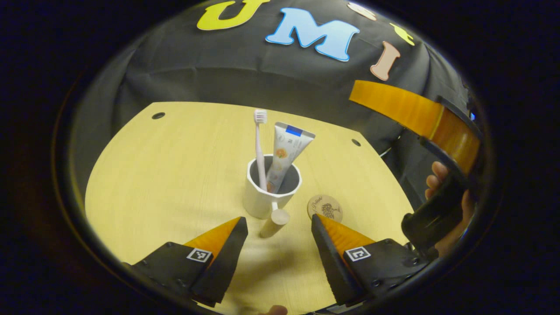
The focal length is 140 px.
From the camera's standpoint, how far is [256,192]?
0.616ft

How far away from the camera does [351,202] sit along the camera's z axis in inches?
13.82

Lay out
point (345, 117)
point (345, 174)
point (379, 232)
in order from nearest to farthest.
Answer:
point (379, 232) → point (345, 174) → point (345, 117)

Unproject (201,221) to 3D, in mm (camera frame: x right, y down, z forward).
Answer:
(-147, 131, 213)

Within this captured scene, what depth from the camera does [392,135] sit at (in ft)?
2.347

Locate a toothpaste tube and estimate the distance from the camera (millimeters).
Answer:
(286, 153), 186 millimeters

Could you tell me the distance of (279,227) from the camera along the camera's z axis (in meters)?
0.158

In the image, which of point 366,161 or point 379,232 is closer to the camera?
point 379,232

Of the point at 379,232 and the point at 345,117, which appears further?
the point at 345,117

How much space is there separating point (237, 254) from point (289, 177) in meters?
0.164

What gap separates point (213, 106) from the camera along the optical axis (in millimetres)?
515

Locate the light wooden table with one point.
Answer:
[153, 175]

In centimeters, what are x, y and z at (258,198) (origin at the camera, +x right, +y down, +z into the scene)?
(-3.1, 6.2, 19.5)

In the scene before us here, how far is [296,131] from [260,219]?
0.661 feet

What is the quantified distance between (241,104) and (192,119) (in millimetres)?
273

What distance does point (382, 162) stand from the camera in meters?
0.614

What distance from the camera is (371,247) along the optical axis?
60mm

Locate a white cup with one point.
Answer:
(262,199)

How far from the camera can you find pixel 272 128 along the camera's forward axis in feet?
1.667

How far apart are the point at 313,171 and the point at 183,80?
736 mm

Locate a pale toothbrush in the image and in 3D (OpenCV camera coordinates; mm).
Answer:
[260,162], at (-28, 3, 209)

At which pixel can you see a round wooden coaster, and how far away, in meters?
(324, 208), 0.312 meters
